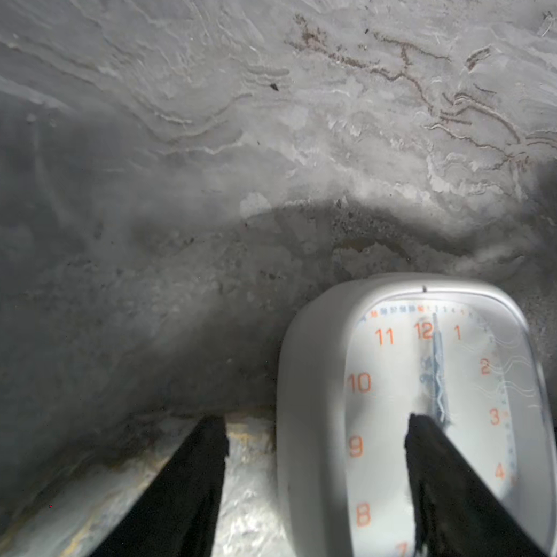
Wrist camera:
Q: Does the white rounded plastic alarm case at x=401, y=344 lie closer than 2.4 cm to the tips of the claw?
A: No
